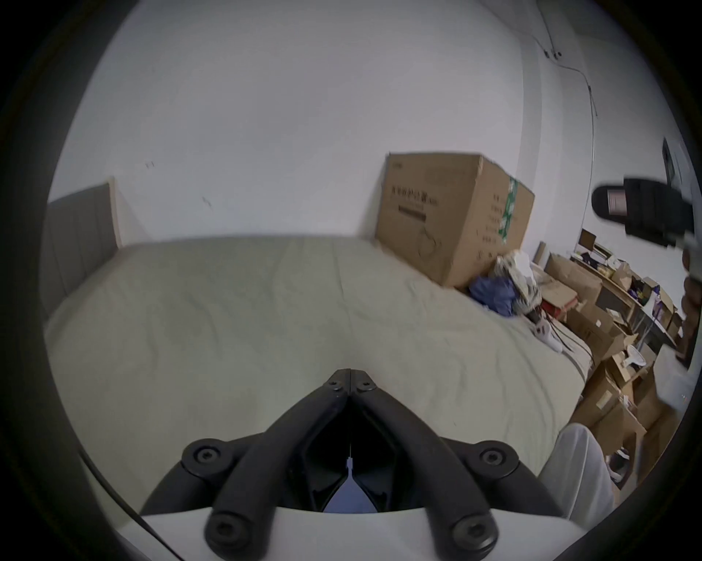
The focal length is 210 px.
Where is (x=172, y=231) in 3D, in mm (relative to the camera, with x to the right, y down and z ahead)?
(-911, -254, 773)

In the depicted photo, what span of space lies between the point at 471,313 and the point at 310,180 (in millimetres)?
914

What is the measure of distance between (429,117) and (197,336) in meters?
1.496

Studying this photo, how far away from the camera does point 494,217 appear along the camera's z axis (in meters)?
0.646

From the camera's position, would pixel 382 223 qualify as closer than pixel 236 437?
No

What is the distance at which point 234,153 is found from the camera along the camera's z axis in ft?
2.436

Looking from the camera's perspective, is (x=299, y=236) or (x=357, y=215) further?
(x=357, y=215)

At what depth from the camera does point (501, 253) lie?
76.8 centimetres

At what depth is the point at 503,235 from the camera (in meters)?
0.718

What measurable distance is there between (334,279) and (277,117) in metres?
0.818

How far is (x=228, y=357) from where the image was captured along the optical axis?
0.316 metres

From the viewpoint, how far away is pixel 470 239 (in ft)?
2.151

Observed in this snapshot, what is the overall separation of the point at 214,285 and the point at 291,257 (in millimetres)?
314

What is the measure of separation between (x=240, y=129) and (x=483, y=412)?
50.00 inches

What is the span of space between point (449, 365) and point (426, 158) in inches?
31.37

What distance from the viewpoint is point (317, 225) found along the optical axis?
1077 mm

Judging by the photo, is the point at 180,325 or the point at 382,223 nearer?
the point at 180,325

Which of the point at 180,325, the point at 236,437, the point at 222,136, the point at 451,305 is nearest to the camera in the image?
the point at 236,437

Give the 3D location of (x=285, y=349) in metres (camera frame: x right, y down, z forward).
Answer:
(-0.125, 0.129, 0.365)

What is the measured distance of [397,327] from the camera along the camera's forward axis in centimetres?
47.7

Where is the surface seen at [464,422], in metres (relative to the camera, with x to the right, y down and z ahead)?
(0.191, 0.238, 0.263)

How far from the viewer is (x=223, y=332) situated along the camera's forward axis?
36.5 centimetres

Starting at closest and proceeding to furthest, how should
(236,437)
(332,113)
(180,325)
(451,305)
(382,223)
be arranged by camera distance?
(236,437) → (180,325) → (451,305) → (332,113) → (382,223)
